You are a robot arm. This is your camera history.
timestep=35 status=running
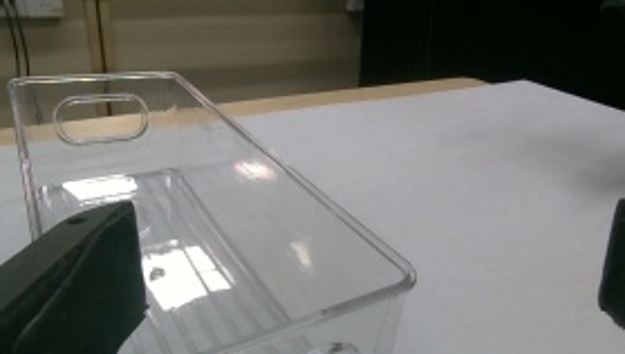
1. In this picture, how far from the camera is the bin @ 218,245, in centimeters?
28.2
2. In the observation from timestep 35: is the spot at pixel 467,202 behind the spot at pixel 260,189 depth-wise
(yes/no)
Yes.
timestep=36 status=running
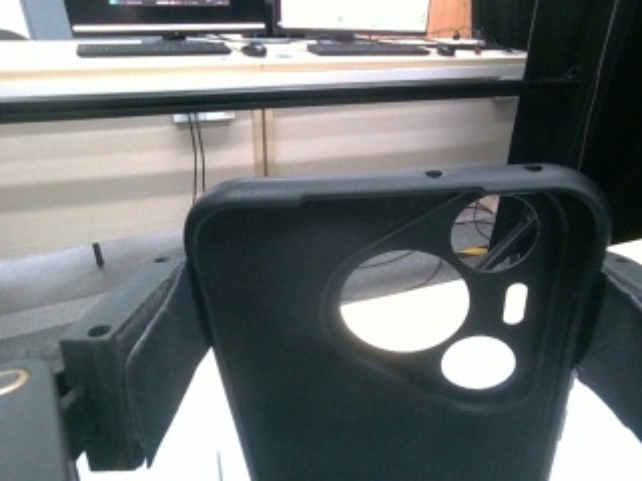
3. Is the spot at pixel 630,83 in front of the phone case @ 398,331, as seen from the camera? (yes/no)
No.
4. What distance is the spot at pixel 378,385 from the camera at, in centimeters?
9.6
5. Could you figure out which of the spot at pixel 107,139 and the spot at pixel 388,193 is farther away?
spot at pixel 107,139
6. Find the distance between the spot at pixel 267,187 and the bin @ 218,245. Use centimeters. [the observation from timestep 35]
7.5
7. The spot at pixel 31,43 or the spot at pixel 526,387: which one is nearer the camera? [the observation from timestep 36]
spot at pixel 526,387
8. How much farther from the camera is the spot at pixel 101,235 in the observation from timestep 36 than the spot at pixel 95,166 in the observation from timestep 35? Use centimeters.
99.7
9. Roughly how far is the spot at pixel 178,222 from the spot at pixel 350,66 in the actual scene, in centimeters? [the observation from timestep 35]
187.0
